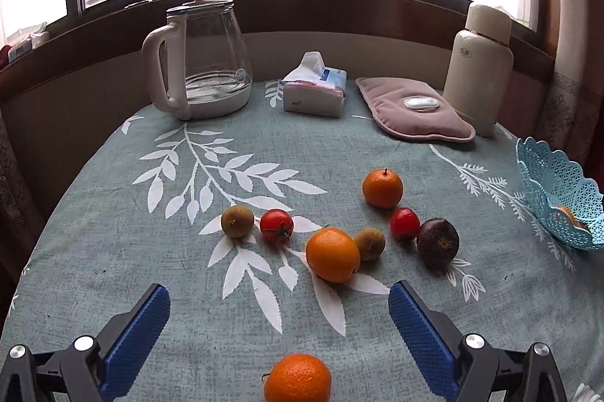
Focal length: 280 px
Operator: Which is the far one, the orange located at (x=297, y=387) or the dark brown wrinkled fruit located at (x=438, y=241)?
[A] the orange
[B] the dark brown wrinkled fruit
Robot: [B] the dark brown wrinkled fruit
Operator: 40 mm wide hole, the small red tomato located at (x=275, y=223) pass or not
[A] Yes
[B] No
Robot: [A] Yes
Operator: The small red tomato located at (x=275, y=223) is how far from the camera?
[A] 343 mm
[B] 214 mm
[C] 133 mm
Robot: [B] 214 mm
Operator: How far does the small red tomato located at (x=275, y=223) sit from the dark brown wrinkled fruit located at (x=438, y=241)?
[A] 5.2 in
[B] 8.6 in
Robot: [A] 5.2 in
